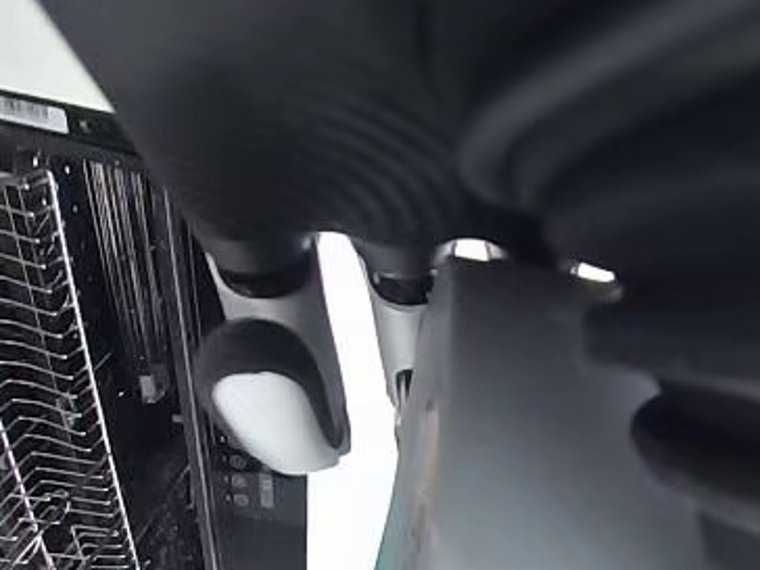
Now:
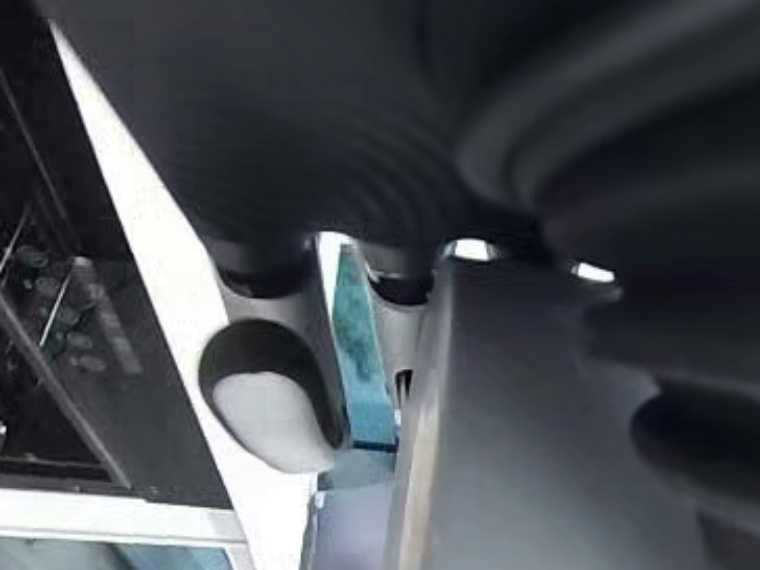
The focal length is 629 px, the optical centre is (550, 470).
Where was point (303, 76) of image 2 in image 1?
on the gripper
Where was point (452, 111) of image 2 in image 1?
on the gripper
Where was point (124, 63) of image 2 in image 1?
on the gripper
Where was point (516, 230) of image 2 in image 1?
on the gripper
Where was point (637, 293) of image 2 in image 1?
on the gripper
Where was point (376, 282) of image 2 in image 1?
on the gripper
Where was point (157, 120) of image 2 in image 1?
on the gripper
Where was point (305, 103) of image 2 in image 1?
on the gripper
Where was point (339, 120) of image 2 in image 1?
on the gripper
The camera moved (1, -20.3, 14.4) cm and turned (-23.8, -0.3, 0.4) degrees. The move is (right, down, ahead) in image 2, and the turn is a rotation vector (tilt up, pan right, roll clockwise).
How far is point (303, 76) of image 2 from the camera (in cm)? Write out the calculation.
Match in image 1: it moves with the camera, so can't triangulate
Estimated depth ≈ 6.1 cm
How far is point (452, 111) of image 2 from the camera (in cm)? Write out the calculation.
Match in image 1: it moves with the camera, so can't triangulate
Estimated depth ≈ 6.0 cm
